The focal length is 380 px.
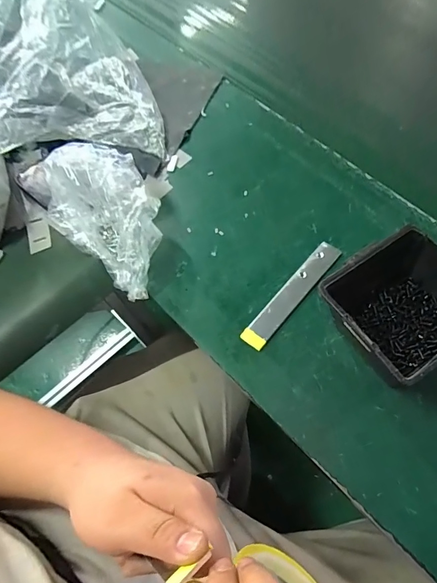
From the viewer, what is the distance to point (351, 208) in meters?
0.463

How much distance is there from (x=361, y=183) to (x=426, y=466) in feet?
1.087

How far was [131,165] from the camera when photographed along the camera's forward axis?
45.3 centimetres

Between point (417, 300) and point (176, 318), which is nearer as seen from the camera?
point (417, 300)

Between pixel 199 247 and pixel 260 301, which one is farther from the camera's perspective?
pixel 199 247

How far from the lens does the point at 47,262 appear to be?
0.483m

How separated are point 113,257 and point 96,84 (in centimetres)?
28.3

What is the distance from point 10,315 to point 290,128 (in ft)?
1.360

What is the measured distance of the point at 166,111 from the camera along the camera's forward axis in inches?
23.81

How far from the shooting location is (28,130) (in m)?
0.516

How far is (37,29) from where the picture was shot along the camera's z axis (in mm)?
521

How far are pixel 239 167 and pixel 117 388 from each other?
0.328 m

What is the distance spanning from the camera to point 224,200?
1.634 feet

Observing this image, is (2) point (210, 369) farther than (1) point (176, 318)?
Yes

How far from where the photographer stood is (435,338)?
0.341 metres

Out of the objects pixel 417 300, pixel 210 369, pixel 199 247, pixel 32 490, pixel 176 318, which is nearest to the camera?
pixel 32 490

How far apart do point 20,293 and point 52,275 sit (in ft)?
0.135

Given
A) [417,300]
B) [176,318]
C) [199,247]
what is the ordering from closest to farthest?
[417,300] < [176,318] < [199,247]

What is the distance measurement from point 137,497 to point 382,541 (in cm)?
40.8

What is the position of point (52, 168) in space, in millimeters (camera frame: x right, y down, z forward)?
(-169, -120, 469)

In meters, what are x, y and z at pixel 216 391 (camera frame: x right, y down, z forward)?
(-0.001, 0.154, 0.563)

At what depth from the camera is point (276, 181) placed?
1.654 feet

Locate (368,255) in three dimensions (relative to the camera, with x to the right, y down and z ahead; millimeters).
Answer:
(137, -29, 345)
